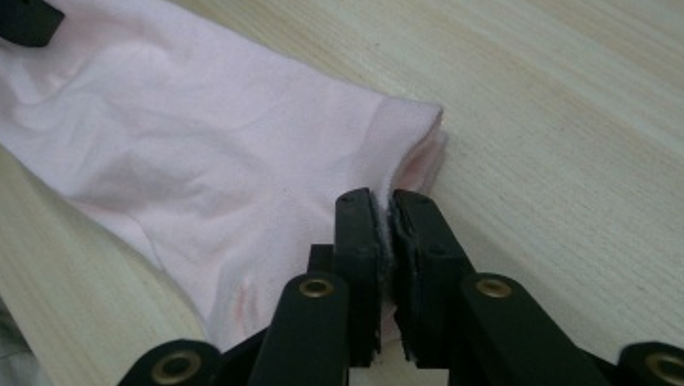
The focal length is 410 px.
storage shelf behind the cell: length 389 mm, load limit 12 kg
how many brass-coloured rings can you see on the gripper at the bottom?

There are four brass-coloured rings.

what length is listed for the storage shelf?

389 mm

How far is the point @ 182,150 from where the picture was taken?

11.9cm

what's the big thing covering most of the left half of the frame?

pale pink fabric item

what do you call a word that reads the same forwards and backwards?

It's called a palindrome.

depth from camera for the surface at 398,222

9.0cm

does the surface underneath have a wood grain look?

Yes, it has a light wood grain.

